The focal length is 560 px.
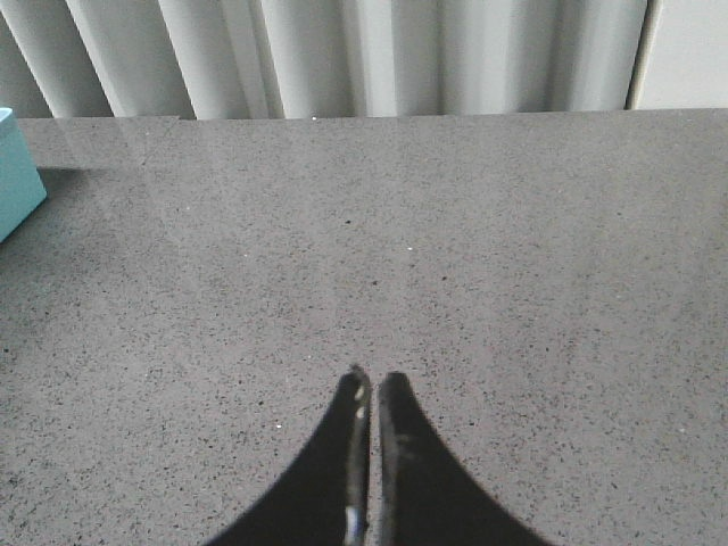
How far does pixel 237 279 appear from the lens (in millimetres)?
498

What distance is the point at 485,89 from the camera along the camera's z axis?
2.163 ft

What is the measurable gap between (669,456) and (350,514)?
341 mm

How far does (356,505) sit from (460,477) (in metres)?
0.015

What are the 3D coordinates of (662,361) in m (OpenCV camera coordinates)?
(0.205, 0.070, 0.392)

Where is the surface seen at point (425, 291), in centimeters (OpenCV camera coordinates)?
(4.8, 2.6, 46.4)

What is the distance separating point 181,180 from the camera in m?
0.629

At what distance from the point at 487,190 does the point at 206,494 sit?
37.2 cm

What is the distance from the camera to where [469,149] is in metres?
0.619

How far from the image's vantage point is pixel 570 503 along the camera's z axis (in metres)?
0.327

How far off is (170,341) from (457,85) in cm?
44.2

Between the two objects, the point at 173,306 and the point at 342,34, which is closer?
the point at 173,306

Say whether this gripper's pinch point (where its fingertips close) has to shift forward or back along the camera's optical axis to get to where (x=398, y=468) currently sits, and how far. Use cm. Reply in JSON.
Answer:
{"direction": "back", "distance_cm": 3.9}

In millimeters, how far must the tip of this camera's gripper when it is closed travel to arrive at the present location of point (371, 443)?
23

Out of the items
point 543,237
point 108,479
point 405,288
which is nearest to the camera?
point 108,479

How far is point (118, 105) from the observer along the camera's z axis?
753mm

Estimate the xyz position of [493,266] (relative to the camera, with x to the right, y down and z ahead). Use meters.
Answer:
(0.107, 0.005, 0.478)

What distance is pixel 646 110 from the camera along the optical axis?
0.634 metres

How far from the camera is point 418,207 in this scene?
1.803ft

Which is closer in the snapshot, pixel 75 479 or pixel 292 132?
pixel 75 479

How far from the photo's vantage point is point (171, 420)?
39.6 cm

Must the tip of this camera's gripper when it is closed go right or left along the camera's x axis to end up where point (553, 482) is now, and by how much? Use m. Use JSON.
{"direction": "right", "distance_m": 0.110}

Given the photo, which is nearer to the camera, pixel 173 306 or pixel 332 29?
pixel 173 306

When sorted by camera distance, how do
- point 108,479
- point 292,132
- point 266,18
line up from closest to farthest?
point 108,479
point 266,18
point 292,132

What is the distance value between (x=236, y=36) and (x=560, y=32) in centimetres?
37.6

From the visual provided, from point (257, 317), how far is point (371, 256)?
116 millimetres

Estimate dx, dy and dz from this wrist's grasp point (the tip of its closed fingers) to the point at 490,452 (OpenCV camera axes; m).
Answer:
(0.077, 0.089, 0.237)
